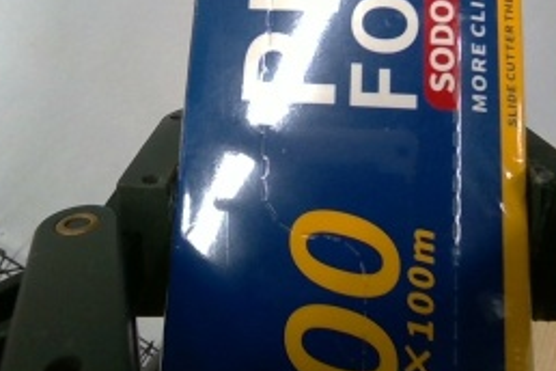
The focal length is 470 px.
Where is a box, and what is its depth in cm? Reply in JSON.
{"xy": [348, 285], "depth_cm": 7.0}
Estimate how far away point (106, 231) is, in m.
0.070
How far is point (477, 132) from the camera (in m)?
0.074
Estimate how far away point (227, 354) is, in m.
0.070
